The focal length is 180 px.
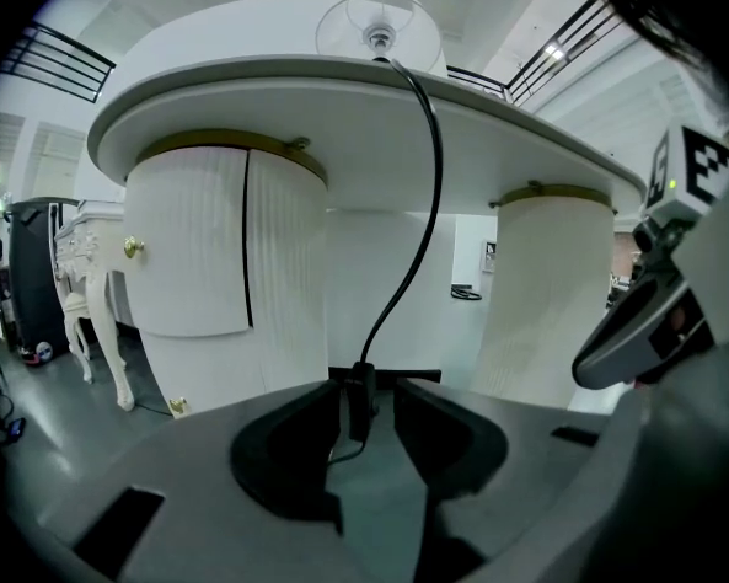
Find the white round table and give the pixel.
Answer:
(338, 111)

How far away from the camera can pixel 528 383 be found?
277 millimetres

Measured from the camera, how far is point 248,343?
0.21 m

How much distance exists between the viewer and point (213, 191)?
15.7cm

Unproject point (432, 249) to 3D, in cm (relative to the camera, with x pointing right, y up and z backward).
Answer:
(25.0, 15.7, -65.6)

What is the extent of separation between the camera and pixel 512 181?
0.26m

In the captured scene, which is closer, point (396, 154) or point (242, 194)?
point (242, 194)

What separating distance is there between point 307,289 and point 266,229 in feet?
0.39

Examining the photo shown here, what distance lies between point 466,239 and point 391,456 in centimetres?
366.0

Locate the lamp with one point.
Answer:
[380, 19]

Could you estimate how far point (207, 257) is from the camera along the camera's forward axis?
16.9cm

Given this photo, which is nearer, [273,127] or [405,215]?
[273,127]

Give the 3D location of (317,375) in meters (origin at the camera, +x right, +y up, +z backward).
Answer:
(-0.092, -0.166, -0.342)

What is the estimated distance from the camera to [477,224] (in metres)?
3.15

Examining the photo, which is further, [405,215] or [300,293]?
[405,215]

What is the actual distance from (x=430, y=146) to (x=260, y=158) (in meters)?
0.23

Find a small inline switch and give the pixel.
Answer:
[359,404]

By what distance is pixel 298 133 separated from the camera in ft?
0.62

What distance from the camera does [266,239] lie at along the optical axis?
0.703 ft

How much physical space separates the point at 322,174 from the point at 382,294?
472mm
